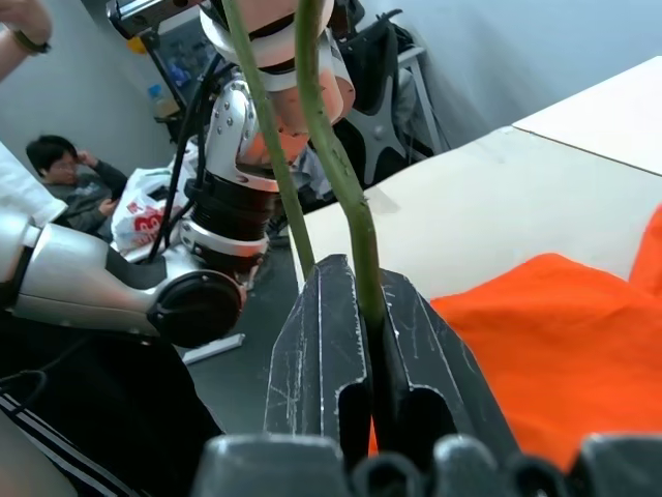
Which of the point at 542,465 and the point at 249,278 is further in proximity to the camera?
the point at 249,278

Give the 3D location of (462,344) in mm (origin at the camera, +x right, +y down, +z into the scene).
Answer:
(23, 16, 67)

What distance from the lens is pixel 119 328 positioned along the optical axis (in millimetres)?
295

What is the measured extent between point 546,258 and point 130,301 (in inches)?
12.33

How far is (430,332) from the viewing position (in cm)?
6.8

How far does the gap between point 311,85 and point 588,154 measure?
509 mm

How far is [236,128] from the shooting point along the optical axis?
25.9 cm

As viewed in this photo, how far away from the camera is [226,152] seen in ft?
0.88

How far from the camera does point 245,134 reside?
0.845 feet

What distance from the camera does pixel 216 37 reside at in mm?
198

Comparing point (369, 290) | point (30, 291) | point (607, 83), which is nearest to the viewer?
point (369, 290)

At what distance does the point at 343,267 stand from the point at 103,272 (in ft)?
0.85

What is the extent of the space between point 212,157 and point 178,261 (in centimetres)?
8.3

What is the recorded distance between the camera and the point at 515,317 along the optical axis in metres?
0.28

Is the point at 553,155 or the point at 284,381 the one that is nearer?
the point at 284,381

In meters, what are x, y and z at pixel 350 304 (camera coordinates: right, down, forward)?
(0.004, 0.010, 0.070)

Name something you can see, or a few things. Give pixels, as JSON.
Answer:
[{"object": "seated person", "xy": [57, 166]}]

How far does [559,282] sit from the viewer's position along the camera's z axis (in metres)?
0.29
